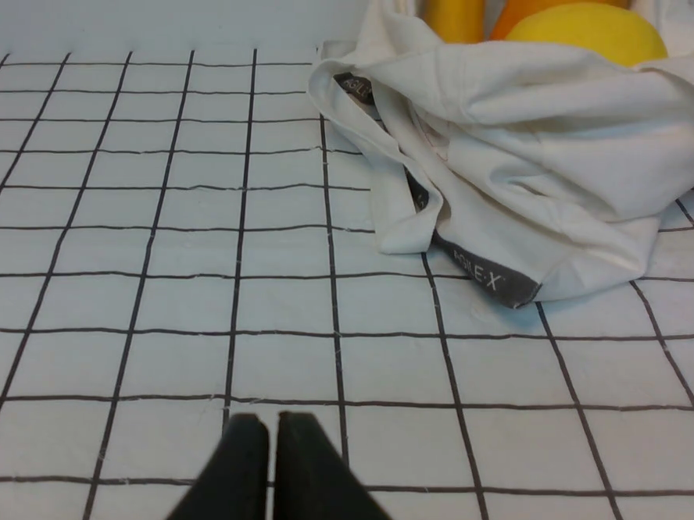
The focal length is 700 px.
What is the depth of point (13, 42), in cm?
52.9
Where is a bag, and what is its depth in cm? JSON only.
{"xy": [538, 147], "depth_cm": 33.6}
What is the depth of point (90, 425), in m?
0.278
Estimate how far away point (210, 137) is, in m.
0.445
